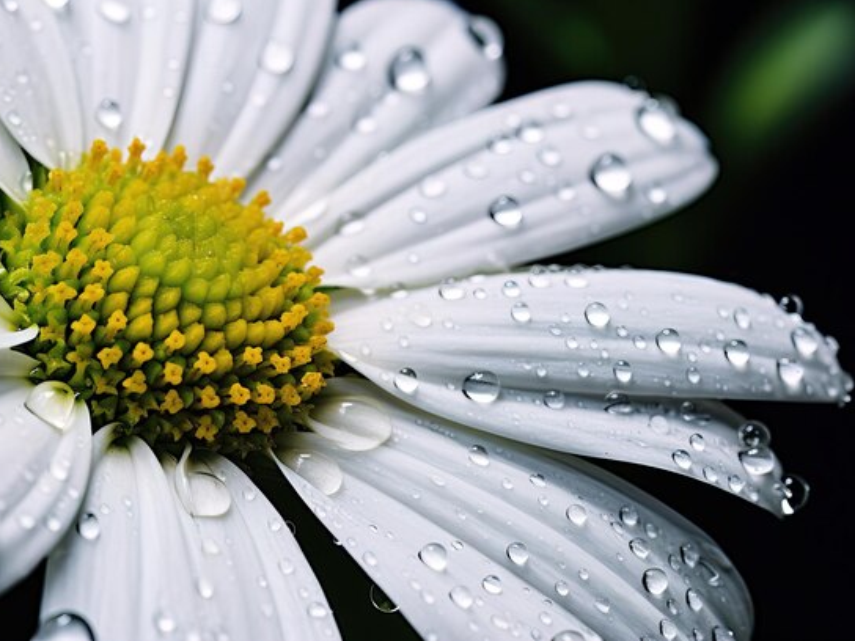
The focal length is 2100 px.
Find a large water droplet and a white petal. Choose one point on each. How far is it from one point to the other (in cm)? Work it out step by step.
Large water droplet: at (313, 468), depth ≈ 9.0 cm
White petal: at (511, 189), depth ≈ 10.2 cm
Difference in the image plane ≈ 1.6 cm
Depth difference = 10.2 - 9.0 = 1.2 cm
Distance = √(difference in the image plane² + depth difference²) = √(1.6² + 1.2²) = 2.0 cm
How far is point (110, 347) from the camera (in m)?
0.090
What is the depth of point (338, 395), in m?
0.095
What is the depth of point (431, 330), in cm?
9.5
